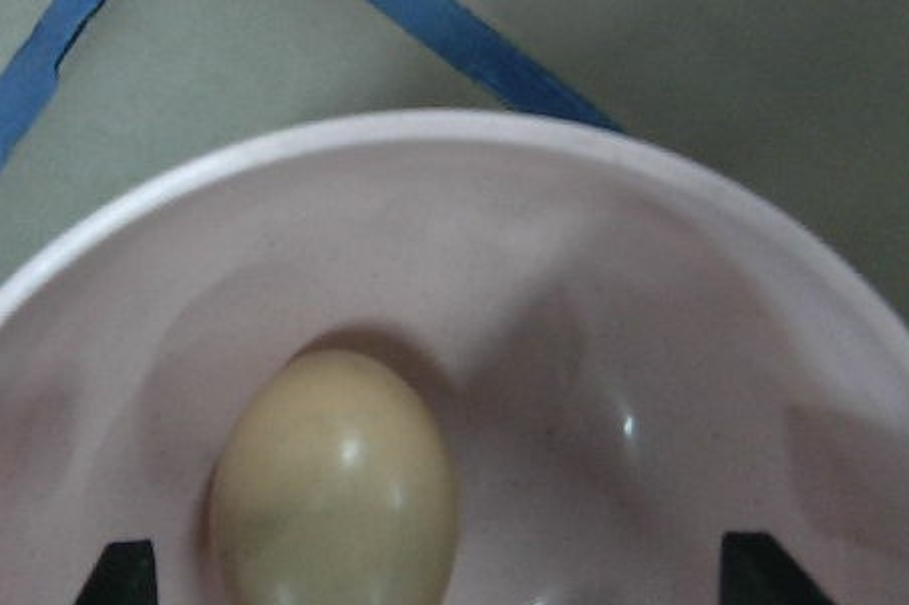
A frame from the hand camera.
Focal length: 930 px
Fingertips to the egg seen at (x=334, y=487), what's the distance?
The fingertips are 2.4 cm from the egg seen at (x=334, y=487).

